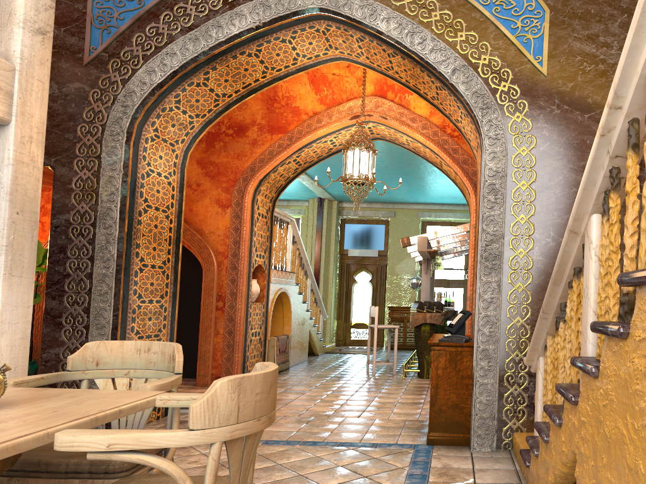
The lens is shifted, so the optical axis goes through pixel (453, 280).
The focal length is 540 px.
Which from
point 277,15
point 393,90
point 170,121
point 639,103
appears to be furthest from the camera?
point 393,90

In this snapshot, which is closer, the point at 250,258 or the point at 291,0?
the point at 291,0

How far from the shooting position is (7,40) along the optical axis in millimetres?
3337

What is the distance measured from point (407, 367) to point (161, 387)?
844 cm

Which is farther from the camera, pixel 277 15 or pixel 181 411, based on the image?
pixel 277 15

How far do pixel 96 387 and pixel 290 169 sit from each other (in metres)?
5.07

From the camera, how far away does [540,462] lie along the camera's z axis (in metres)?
3.66

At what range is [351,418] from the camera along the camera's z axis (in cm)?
652

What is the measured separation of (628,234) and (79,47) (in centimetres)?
606

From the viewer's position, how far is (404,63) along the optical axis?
5.86 m

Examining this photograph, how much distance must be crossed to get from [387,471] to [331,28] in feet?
15.1

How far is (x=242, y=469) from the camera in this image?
1988 mm

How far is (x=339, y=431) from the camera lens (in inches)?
231

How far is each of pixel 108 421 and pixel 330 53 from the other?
214 inches

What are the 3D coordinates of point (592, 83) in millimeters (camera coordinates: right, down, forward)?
(1385, -2007, 5469)

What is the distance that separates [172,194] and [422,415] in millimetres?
4045

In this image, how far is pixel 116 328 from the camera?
5386mm

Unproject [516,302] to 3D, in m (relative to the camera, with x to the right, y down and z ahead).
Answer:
(0.64, 0.22, 5.38)

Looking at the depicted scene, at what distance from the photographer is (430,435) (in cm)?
540

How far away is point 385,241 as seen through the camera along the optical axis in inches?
651

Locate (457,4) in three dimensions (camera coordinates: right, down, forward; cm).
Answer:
(0, -283, 551)

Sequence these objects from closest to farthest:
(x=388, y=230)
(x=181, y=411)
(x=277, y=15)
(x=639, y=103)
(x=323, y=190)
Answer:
1. (x=639, y=103)
2. (x=181, y=411)
3. (x=277, y=15)
4. (x=323, y=190)
5. (x=388, y=230)

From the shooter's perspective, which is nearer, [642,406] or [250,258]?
[642,406]
